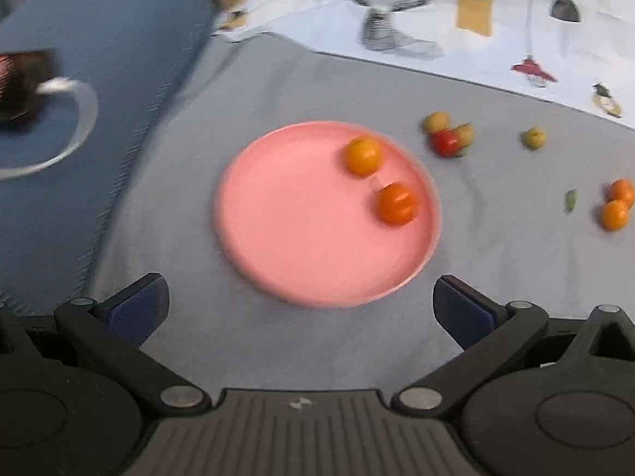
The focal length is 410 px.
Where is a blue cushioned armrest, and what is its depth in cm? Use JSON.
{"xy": [130, 15], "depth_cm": 37.1}
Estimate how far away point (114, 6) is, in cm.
36.0
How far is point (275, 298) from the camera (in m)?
0.329
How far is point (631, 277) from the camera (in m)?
0.339
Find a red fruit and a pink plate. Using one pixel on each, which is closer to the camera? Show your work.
Red fruit: pixel (446, 143), depth ~ 43.3 cm
Pink plate: pixel (293, 252), depth ~ 35.4 cm
Compare the depths: 35.4 < 43.3
Answer: pink plate
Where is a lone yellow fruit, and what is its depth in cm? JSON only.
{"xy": [534, 138], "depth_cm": 44.1}
